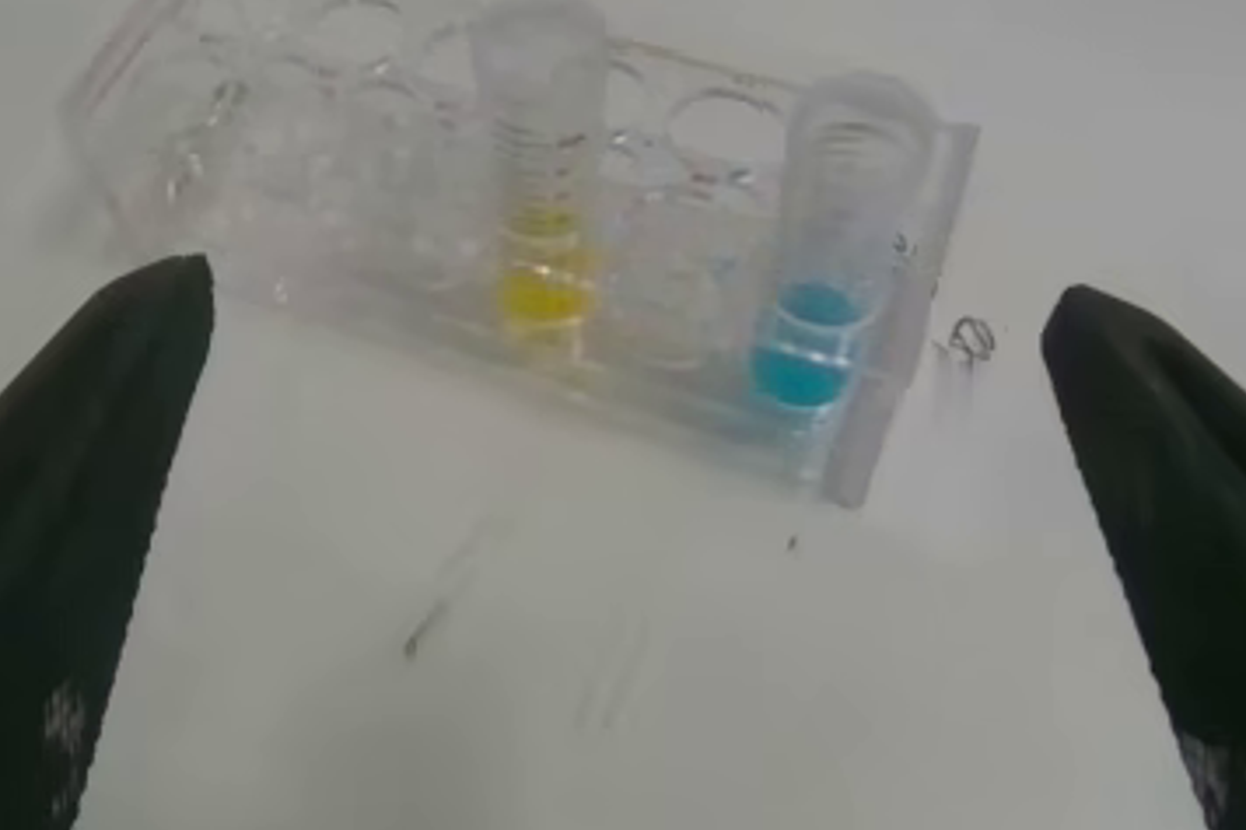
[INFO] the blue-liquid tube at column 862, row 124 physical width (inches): 1.1
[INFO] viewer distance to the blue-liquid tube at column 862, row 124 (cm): 24.0
